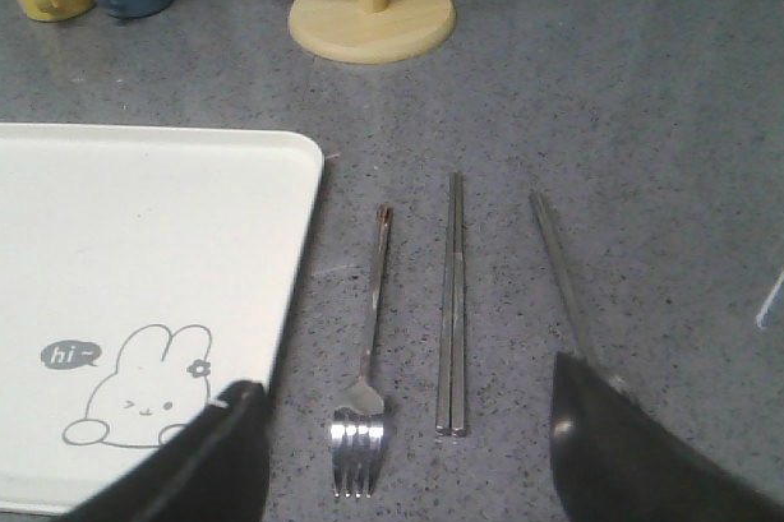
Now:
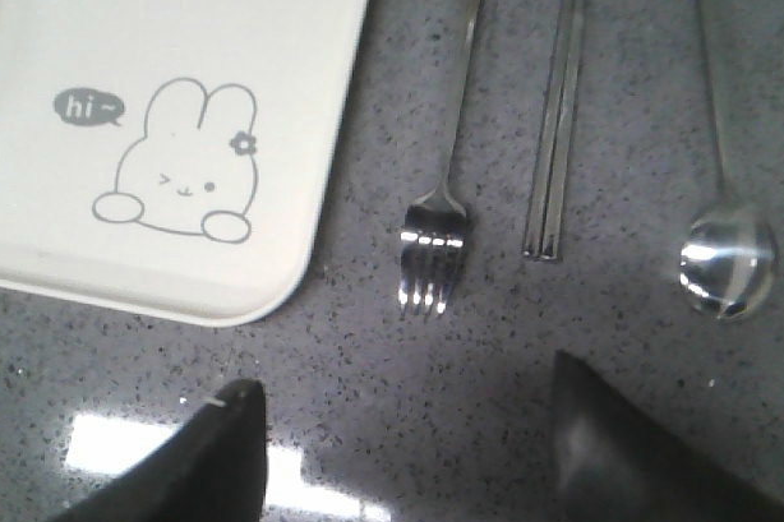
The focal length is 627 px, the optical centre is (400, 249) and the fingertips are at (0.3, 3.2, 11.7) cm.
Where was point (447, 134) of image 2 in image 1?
[366, 343]
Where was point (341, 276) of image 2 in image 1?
[281, 469]
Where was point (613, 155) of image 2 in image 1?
[499, 347]
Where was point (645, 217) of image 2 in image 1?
[532, 391]
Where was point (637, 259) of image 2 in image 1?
[532, 425]
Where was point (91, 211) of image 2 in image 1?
[61, 437]
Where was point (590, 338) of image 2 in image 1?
[503, 498]
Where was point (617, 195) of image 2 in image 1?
[507, 377]
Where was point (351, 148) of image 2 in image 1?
[290, 363]
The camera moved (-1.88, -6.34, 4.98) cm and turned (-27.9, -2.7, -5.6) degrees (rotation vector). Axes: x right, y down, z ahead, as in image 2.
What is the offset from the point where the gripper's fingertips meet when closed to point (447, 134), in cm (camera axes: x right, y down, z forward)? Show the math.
Same point in image 1: (366, 343)
Lens distortion: small
Corrected for the turn = (366, 343) rotated by (27.9, 2.7, 5.6) degrees = (401, 27)
Parallax in y = 27 - 134 = -107 px
Pixels from centre = 27 - 249 = -222 px
Depth = (focal length × move down - pixels from centre × move ahead) / parallax = (627 × (-6.34) - (-222) × 4.98) / (-107) = (-3975.18 - (-1105.56)) / (-107) = -2869.62 / (-107) = 26.8 cm
Right of the camera = (x - centre x) × depth / focal length = (447 - 400) × 26.8 / 627 = 2.0 cm
Down from the camera = (y - centre y) × depth / focal length = (134 - 249) × 26.8 / 627 = -4.9 cm
Offset = (right, down, depth) - fingertips = (2.0, -4.9, 26.8) - (0.3, 3.2, 11.7) = (1.7, -8.1, 15.1) cm
Between the fingers? no
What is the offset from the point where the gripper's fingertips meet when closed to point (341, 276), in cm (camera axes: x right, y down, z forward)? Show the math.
Same point in image 1: (281, 469)
Lens distortion: small
Corrected for the turn = (281, 469) rotated by (27.9, 2.7, 5.6) degrees = (311, 144)
Parallax in y = 144 - 276 = -132 px
Pixels from centre = 144 - 249 = -105 px
Depth = (focal length × move down - pixels from centre × move ahead) / parallax = (627 × (-6.34) - (-105) × 4.98) / (-132) = (-3975.18 - (-522.9)) / (-132) = -3452.28 / (-132) = 26.2 cm
Right of the camera = (x - centre x) × depth / focal length = (341 - 400) × 26.2 / 627 = -2.5 cm
Down from the camera = (y - centre y) × depth / focal length = (276 - 249) × 26.2 / 627 = 1.1 cm
Offset = (right, down, depth) - fingertips = (-2.5, 1.1, 26.2) - (0.3, 3.2, 11.7) = (-2.8, -2.1, 14.5) cm
Between the fingers? no
